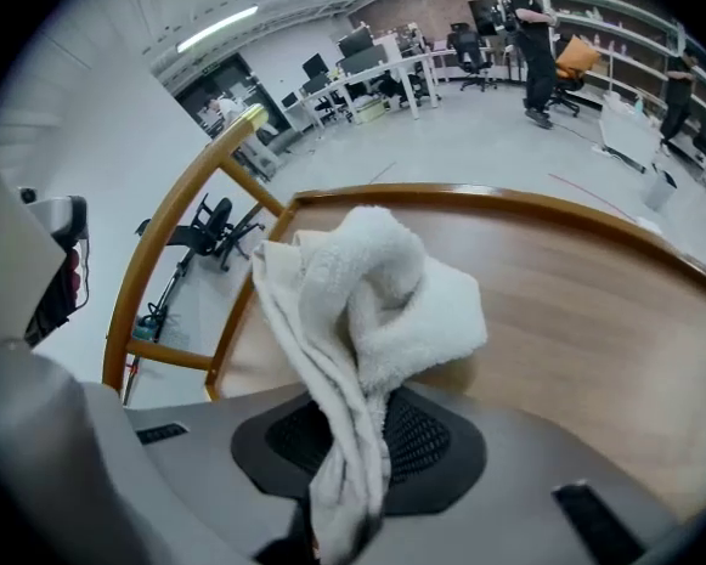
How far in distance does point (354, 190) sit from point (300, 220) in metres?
0.087

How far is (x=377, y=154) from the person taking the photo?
1.648m

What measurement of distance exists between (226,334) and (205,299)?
1676mm

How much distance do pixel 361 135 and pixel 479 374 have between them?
292.4cm

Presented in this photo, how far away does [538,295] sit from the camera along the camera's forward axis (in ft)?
0.271

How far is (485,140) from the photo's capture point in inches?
44.30

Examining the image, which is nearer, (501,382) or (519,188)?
(501,382)

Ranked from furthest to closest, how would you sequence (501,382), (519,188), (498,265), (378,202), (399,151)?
(399,151)
(519,188)
(378,202)
(498,265)
(501,382)

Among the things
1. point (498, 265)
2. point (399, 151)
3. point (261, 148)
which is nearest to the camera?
point (498, 265)

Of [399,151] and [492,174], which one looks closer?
[492,174]

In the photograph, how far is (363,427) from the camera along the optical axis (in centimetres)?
7.7

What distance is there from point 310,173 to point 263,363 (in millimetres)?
2481

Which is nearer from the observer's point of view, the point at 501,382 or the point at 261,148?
the point at 501,382

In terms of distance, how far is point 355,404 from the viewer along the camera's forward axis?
0.258 ft

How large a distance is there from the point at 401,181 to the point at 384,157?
1.774ft

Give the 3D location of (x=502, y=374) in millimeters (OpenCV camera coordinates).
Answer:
(88, 55, 81)

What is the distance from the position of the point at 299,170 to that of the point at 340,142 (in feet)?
2.340

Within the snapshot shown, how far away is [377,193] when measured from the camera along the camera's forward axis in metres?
0.166

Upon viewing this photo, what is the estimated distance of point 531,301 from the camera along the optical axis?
8.4cm

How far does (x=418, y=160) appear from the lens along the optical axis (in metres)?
1.316

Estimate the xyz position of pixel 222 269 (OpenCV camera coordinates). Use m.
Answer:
(-1.412, -0.152, 1.787)

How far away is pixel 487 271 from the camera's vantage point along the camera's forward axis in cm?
10.4

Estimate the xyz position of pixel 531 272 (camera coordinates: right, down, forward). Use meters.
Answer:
(0.116, -0.007, 0.089)
